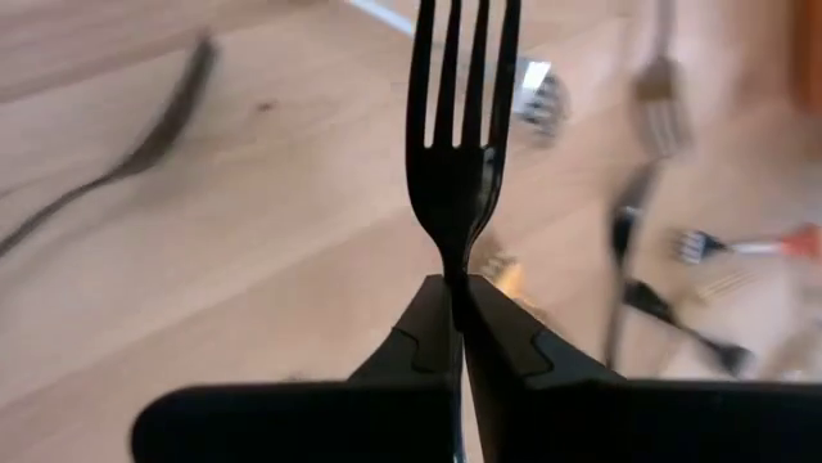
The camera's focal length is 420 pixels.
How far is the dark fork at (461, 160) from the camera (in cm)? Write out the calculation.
True size: about 2.2 cm
Endpoints: (406, 155), (503, 164)
Size in the image = sqrt((503 - 406)^2 + (164 - 155)^2) = 97 px
Distance = focal length * true size / size in the image = 420 * 2.2 / 97 = 9.5 cm
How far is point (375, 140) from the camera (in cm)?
19.2
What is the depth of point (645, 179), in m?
0.265
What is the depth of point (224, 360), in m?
0.182
